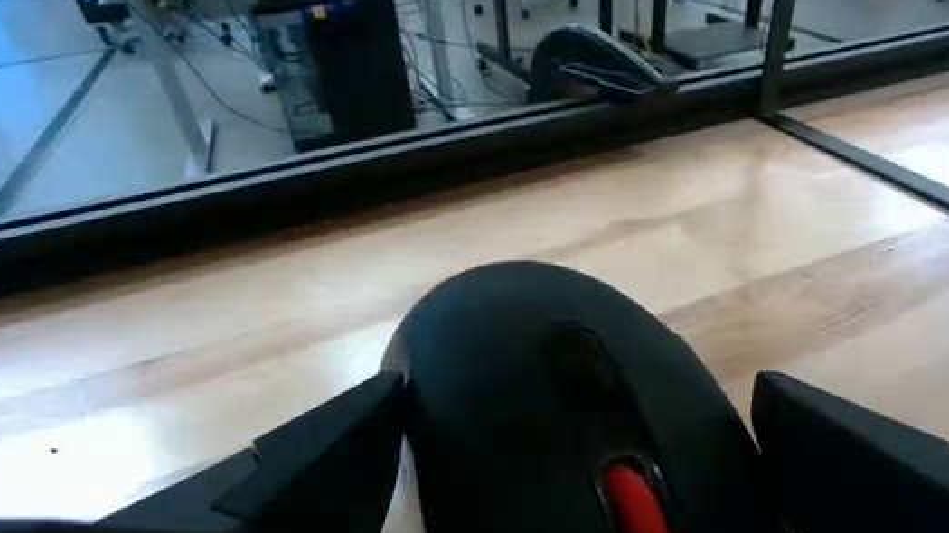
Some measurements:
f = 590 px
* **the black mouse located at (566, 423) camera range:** 9.1 cm.
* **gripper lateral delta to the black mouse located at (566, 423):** Left: 0.4 cm.
